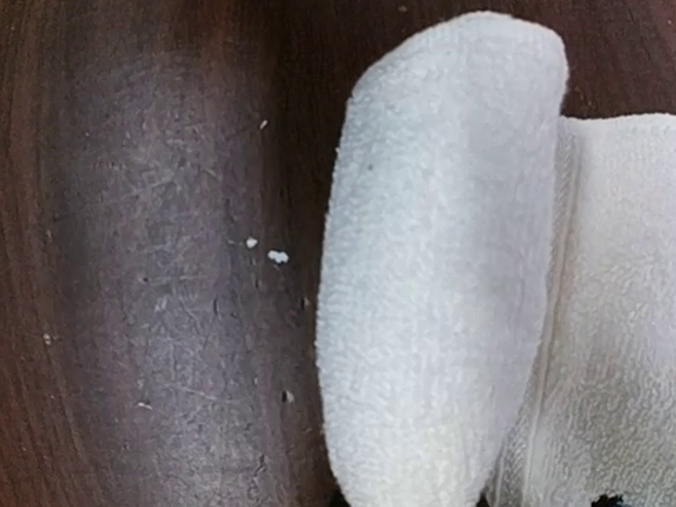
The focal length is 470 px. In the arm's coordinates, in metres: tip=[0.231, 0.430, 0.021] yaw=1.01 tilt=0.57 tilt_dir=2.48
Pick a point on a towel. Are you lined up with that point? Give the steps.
Towel: pixel (577, 314)
Spot straight below the gripper: (405, 462)
Error right in the image ~ 0.035 m
Error up in the image ~ 0.035 m
Image right, in the arm's axes = (cos(yaw), sin(yaw)) = (cos(1.01), sin(1.01)) = (0.532, 0.847)
Image up, in the arm's axes = (-sin(yaw), cos(yaw)) = (-0.847, 0.532)
Move = error right * image right + error up * image up = 0.035 * (0.532, 0.847) + 0.035 * (-0.847, 0.532) = (-0.011, 0.048) m
New position = tip + move = (0.231, 0.430) + (-0.011, 0.048) = (0.220, 0.478) m
Length of the move = sqrt((-0.011)**2 + 0.048**2) = 0.049 m
Lined up (within 0.02 m)? 0.049 >= 0.02, so no
